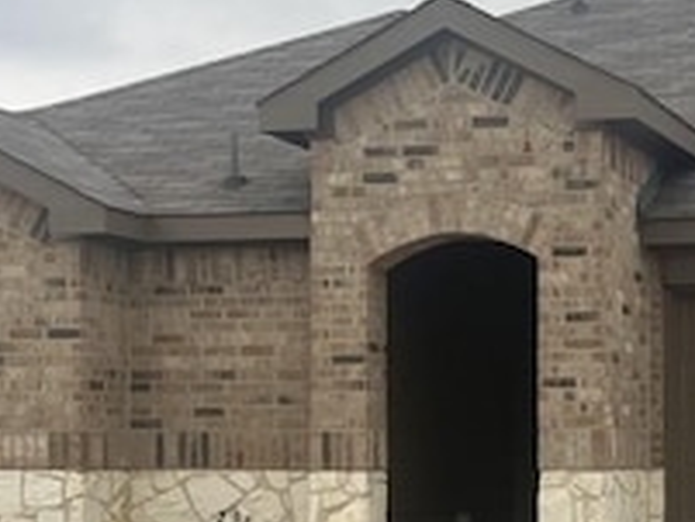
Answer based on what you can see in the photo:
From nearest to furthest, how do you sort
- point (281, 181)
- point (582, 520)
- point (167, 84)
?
point (582, 520)
point (281, 181)
point (167, 84)

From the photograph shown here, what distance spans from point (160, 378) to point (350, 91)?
9.01 ft

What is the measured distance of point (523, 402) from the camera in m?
16.7

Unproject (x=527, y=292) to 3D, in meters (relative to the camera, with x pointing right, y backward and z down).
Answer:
(1.62, -16.30, 0.28)

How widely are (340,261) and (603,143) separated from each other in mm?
2063

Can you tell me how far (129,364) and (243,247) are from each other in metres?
1.25

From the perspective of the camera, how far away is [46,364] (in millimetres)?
13455

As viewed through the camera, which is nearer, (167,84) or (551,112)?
(551,112)

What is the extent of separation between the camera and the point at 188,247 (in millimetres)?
13900

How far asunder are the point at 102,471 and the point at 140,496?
45cm

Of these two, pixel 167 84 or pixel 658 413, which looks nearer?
pixel 658 413

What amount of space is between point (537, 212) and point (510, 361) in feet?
14.1

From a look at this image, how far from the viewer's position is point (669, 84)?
1515 cm

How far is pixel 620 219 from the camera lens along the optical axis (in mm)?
12375

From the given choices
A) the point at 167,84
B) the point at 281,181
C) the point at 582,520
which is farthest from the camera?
the point at 167,84

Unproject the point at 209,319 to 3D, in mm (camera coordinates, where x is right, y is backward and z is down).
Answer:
(-1027, -13851, 446)

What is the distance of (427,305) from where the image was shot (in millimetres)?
14557

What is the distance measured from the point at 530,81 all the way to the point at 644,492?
3.05m

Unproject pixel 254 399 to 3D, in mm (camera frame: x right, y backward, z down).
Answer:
(-686, -13643, 1032)

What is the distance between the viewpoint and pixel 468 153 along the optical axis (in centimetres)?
1255

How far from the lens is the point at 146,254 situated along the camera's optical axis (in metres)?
14.0

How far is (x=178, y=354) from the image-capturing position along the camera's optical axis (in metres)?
13.9
